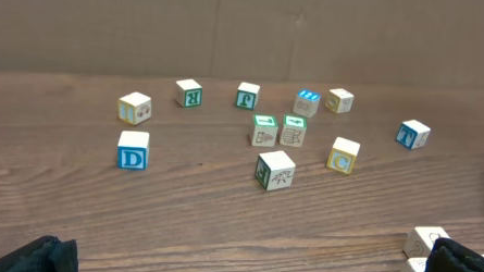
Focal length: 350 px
Q1. lateral offset of the block @ (274, 173) from the end effector's fingertips. (in inches)
A1. Right 1.5 in.

Q2. Would the gripper still be short of the block @ (274, 173) after advancing 3.9 in in the direction it points? Write 1 for yes and 0 for no.
A2. 1

